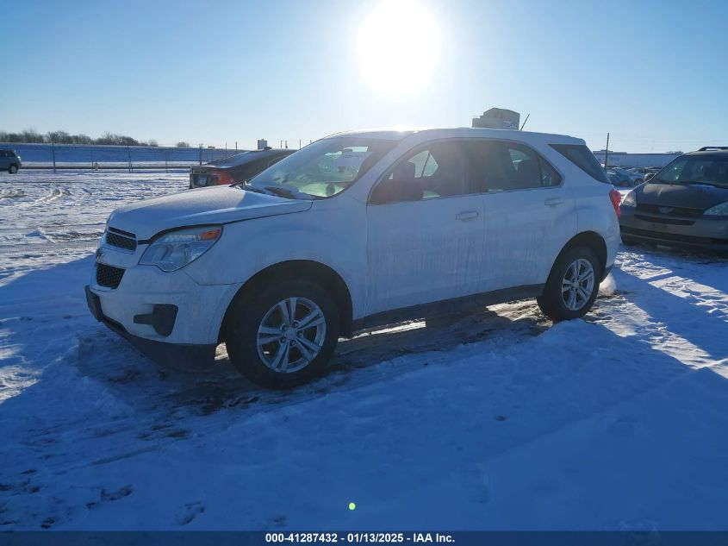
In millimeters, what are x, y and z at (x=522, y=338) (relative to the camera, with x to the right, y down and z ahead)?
(1430, 591, 4863)

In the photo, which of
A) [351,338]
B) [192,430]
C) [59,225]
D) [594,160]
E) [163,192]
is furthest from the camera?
[163,192]

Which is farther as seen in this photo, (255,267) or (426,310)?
(426,310)

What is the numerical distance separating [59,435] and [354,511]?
6.11ft

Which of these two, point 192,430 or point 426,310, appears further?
point 426,310

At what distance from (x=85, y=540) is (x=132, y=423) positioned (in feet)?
3.43

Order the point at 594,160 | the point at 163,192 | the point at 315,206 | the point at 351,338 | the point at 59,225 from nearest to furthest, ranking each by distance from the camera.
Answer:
the point at 315,206 → the point at 351,338 → the point at 594,160 → the point at 59,225 → the point at 163,192

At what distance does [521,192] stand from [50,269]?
18.9ft

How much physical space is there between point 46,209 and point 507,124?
1097cm

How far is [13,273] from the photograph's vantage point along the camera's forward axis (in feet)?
21.5

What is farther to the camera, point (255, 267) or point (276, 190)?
point (276, 190)

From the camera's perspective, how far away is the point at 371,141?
14.7 feet

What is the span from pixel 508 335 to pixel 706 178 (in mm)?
6782

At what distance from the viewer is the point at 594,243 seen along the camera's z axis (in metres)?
5.43

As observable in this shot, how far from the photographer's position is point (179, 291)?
3.33 m

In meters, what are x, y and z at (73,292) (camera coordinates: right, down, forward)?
(-3.13, 0.21, 5.82)

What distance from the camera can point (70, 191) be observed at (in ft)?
61.1

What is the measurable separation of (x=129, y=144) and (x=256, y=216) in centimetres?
8246

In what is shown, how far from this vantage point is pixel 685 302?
6113 millimetres

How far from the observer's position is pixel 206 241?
3.40m

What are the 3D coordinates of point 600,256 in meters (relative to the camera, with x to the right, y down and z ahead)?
(2.43, -0.17, 5.53)

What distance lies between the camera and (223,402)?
11.7ft

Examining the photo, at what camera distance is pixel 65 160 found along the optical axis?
56.2 metres
